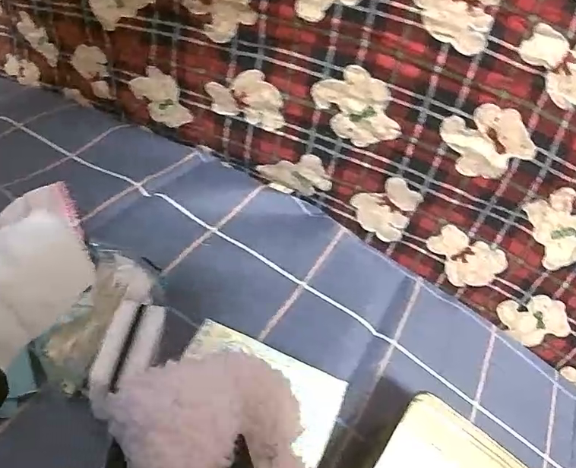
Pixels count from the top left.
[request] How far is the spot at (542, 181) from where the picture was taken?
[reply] The spot at (542, 181) sits about 0.348 meters away.
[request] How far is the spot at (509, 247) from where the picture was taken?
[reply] The spot at (509, 247) sits about 0.398 meters away.
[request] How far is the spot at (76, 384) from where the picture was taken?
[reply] The spot at (76, 384) sits about 0.250 meters away.
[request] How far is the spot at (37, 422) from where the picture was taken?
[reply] The spot at (37, 422) sits about 0.231 meters away.
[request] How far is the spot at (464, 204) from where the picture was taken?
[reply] The spot at (464, 204) sits about 0.395 meters away.
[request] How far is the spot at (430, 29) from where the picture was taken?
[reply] The spot at (430, 29) sits about 0.319 meters away.
